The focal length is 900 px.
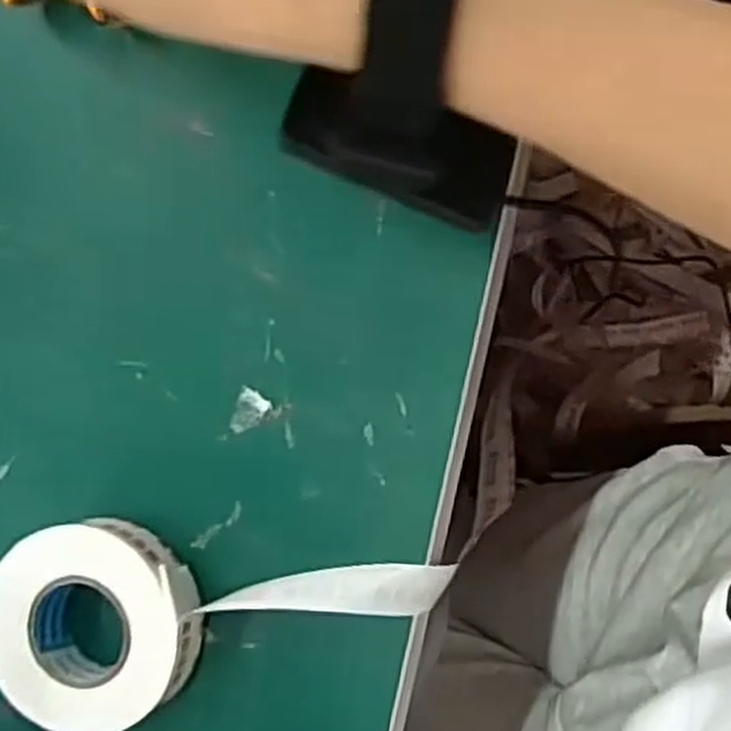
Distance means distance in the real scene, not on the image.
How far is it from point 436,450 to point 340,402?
0.138 feet

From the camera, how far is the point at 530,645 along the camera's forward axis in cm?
52.9

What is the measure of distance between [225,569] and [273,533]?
25 mm

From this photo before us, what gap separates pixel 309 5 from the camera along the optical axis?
24.6 centimetres

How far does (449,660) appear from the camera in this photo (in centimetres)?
53.3

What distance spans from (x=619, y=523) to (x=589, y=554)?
0.026 m

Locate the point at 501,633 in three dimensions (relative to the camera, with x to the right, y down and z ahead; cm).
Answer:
(8.4, 16.6, 53.5)

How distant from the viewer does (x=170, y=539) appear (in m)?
0.370

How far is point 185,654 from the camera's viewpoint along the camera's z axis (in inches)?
13.89

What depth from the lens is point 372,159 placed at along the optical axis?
0.905 ft

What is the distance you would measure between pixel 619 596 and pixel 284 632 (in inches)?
8.71

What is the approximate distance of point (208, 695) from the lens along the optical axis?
36.5 centimetres

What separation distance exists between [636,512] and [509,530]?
3.08 inches

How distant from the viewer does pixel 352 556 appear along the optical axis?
0.341 meters

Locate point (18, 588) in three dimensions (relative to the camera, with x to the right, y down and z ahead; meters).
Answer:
(-0.128, 0.087, 0.365)

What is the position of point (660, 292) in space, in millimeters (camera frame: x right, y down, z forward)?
(272, -65, 796)

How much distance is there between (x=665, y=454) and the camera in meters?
0.540

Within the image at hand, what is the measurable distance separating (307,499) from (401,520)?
3.8cm
